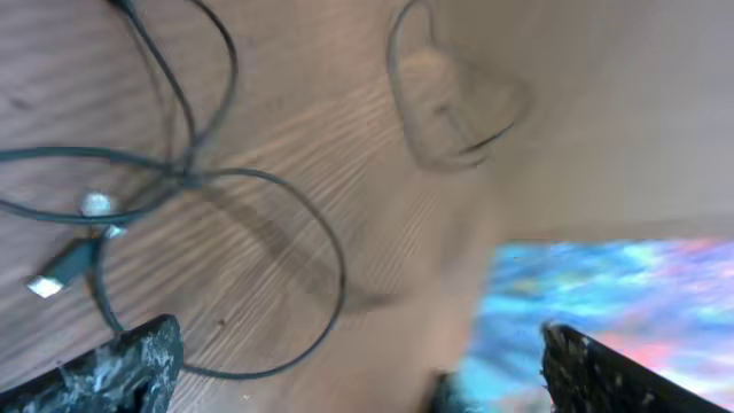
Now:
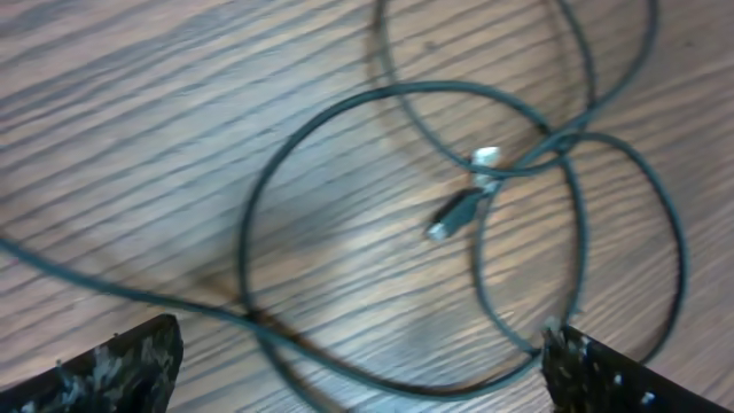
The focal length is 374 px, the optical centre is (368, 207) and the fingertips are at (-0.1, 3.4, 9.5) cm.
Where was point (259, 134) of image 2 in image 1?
out of view
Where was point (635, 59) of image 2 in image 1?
[226, 92]
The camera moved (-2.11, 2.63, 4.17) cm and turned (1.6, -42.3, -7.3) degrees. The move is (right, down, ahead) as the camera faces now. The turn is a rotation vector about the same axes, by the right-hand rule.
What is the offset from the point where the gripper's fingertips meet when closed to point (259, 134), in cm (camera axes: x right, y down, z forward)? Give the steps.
Same point in image 1: out of view, so can't triangulate
Estimated depth ≈ 15.4 cm
Right of the camera = (x − centre x) × depth / focal length = (259 − 368) × 15.4 / 374 = -4.5 cm
Down from the camera = (y − centre y) × depth / focal length = (134 − 207) × 15.4 / 374 = -3.0 cm
Offset = (right, down, depth) − fingertips = (-4.5, -3.0, 15.4) − (-0.1, 3.4, 9.5) = (-4.4, -6.4, 5.9) cm
Between the fingers? no
